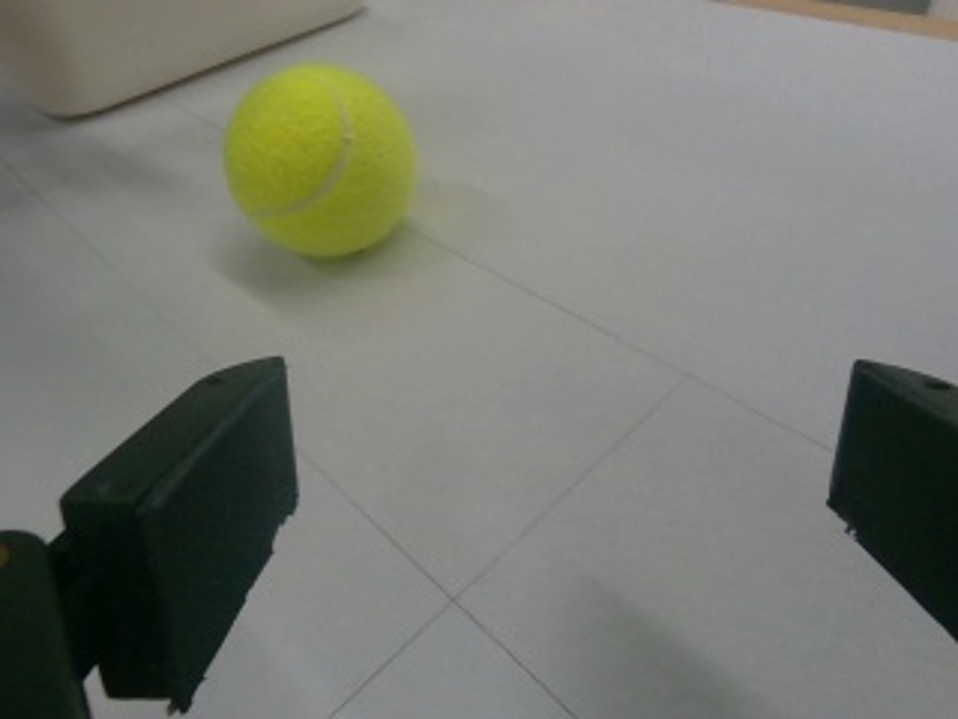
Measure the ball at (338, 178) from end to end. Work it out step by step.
Real size ≈ 6.4 cm
Edge pixels: (250, 90), (390, 230)
Apparent size = √((390 - 250)² + (230 - 90)²) = 198 px
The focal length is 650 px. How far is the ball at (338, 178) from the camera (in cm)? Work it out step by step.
Distance from the camera = focal length · real size / apparent size = 650 · 6.4 / 198 = 21.0 cm
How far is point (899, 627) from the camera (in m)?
0.14
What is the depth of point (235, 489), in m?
0.08
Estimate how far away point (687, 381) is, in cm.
18.9
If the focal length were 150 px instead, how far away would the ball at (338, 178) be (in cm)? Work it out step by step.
Distance from the camera = focal length · real size / apparent size = 150 · 6.4 / 198 = 4.8 cm
